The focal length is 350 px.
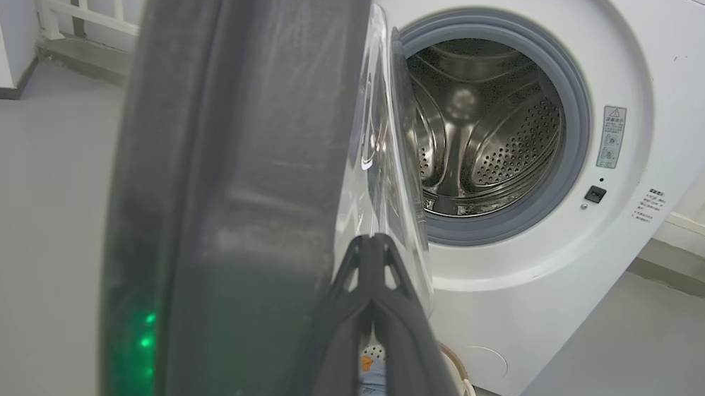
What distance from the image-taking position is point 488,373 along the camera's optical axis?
0.614 meters

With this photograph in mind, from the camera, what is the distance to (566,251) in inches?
18.40

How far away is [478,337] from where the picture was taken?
576mm

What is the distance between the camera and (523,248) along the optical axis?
1.612ft

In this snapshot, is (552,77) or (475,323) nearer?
(552,77)

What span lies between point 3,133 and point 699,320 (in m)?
2.083

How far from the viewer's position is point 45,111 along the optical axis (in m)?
1.163

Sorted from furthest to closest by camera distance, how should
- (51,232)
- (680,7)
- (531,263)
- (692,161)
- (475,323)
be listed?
(51,232), (475,323), (531,263), (692,161), (680,7)

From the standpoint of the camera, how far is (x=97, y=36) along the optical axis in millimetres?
1473

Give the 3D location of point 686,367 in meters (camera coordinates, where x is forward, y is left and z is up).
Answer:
(0.774, -0.814, -0.419)

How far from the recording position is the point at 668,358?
0.788 meters

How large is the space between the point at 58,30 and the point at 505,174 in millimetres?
1885

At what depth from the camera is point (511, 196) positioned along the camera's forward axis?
0.479 meters

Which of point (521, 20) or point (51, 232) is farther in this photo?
point (51, 232)

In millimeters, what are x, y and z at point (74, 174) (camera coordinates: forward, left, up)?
(933, 713, 60)

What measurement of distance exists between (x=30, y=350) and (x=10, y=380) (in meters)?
0.051

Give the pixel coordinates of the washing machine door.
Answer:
(234, 169)

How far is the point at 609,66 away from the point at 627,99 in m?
0.045
